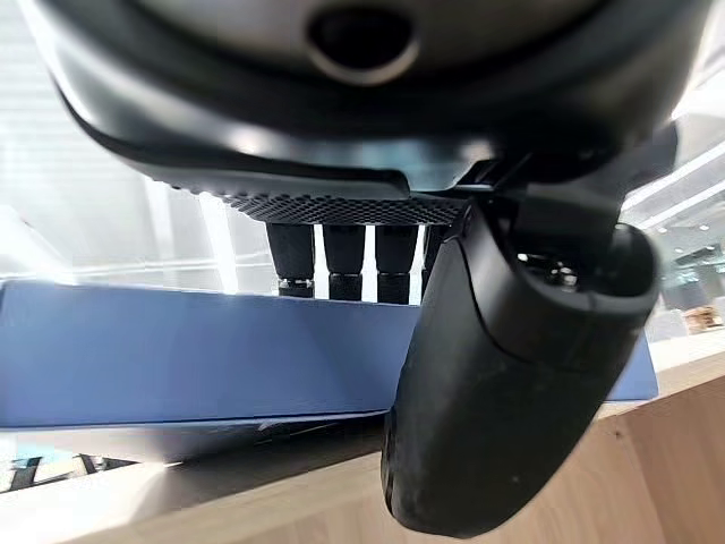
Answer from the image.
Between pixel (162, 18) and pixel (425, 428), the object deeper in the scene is pixel (425, 428).
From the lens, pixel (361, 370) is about 9.8 centimeters away.
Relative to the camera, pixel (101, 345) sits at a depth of 8.5 centimeters.
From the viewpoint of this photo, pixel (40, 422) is 8.0 centimeters away.
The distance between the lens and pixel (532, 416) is 6.3 centimeters.
